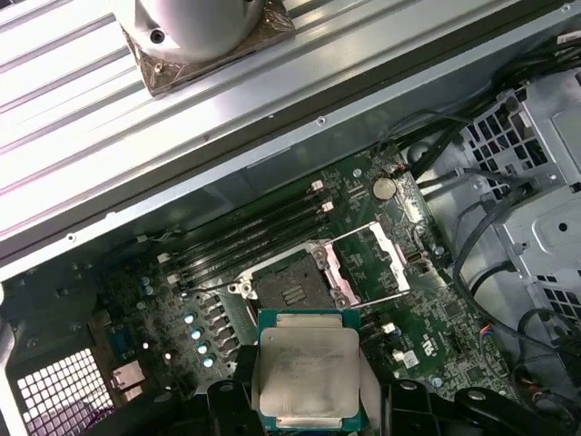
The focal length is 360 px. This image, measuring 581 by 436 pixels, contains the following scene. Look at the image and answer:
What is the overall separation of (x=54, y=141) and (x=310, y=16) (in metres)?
0.290

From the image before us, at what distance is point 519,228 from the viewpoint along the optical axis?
240 millimetres

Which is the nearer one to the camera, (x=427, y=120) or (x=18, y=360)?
(x=18, y=360)

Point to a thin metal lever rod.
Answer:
(382,300)

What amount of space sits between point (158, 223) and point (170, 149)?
0.375 ft

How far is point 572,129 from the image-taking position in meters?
0.245

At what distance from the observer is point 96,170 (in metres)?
0.359

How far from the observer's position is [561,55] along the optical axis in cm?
24.5

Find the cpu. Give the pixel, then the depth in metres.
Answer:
(308, 367), 0.154 metres

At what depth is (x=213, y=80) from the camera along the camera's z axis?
14.31 inches

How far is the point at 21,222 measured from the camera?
0.357 m

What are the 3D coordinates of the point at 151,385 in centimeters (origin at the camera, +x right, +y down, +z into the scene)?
(-11.6, 13.8, 30.3)

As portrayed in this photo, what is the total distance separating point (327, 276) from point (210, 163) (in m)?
0.173

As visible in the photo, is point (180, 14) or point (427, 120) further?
point (427, 120)

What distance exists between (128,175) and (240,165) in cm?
22.3

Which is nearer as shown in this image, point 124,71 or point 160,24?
point 160,24

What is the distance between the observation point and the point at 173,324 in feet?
1.052

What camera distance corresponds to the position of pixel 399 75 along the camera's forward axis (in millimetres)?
181

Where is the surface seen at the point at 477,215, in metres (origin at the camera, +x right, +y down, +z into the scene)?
(0.178, -0.006, 0.337)
